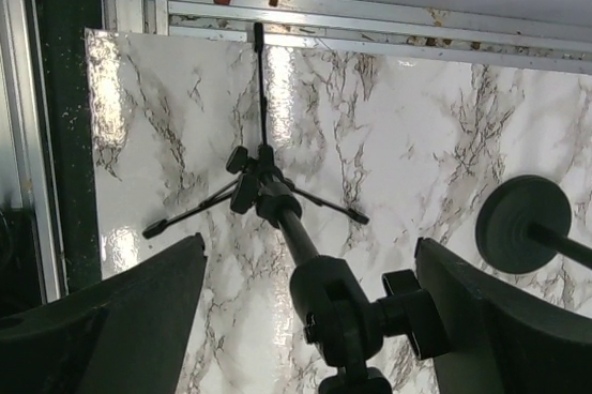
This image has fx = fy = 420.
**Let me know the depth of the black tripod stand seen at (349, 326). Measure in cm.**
10.8 centimetres

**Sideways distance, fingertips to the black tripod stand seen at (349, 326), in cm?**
right by 1.2 centimetres

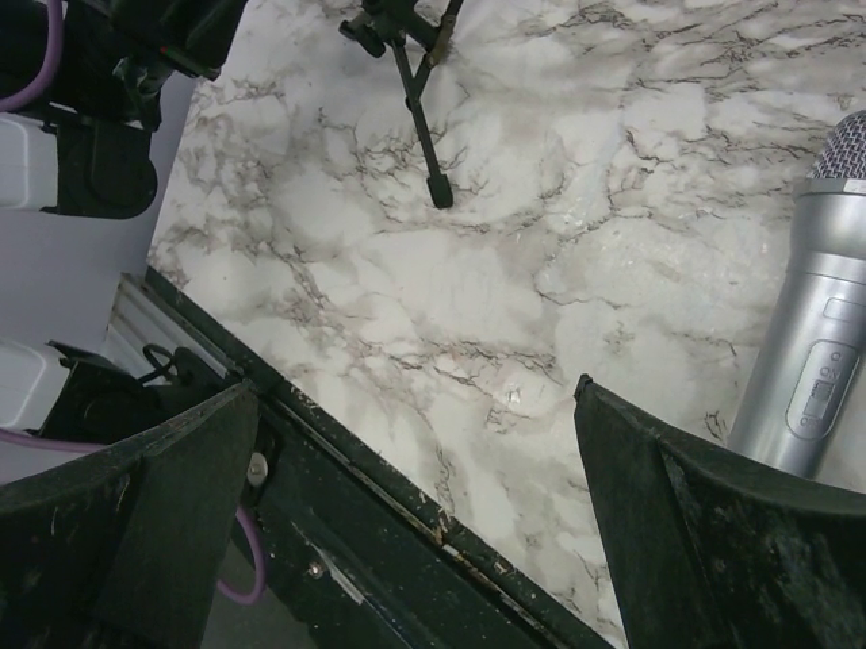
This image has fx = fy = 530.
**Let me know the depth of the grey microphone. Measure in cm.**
19.5 centimetres

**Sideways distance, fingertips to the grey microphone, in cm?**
right by 14.6 centimetres

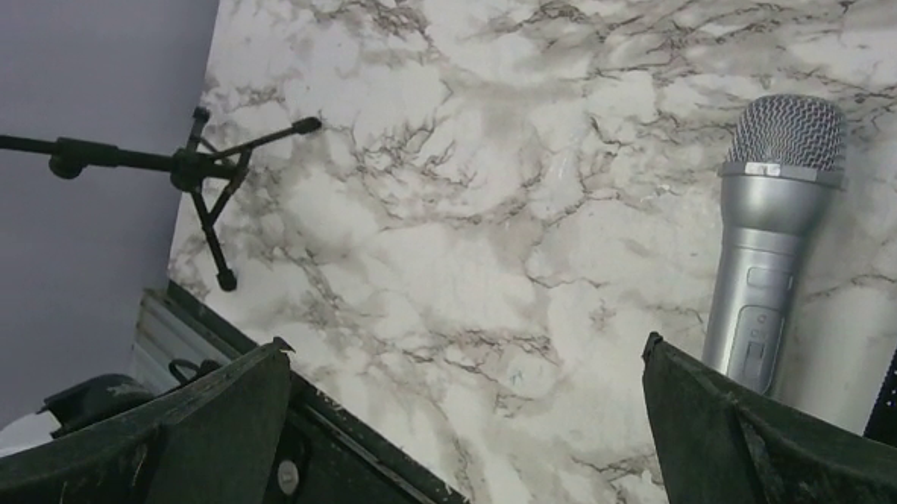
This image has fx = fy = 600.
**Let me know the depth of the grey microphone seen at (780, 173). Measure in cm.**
22.8 centimetres

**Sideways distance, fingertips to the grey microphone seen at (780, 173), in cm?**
right by 11.9 centimetres

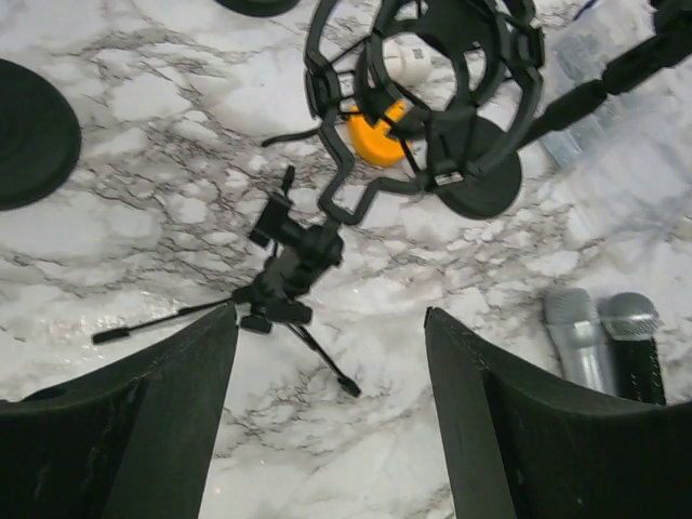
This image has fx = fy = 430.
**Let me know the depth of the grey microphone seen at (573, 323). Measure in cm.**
39.7 centimetres

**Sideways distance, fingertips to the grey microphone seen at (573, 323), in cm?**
right by 21.8 centimetres

